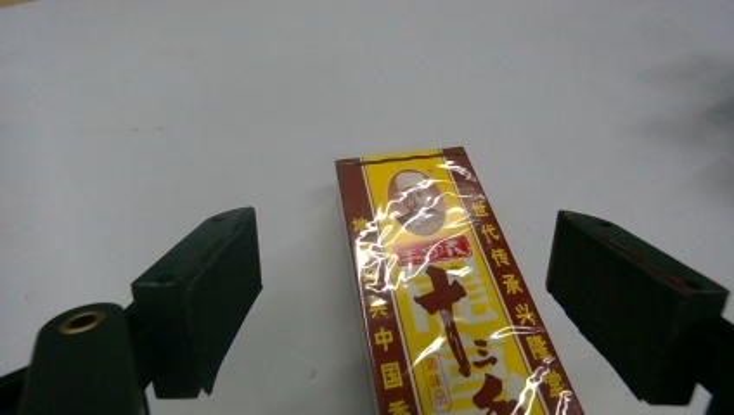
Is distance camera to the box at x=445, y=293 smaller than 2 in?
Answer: no
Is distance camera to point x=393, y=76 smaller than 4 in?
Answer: no
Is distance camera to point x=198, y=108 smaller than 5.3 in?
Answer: no
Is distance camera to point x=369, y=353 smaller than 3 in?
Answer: no
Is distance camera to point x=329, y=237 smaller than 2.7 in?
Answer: no
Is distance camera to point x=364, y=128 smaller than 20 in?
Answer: yes
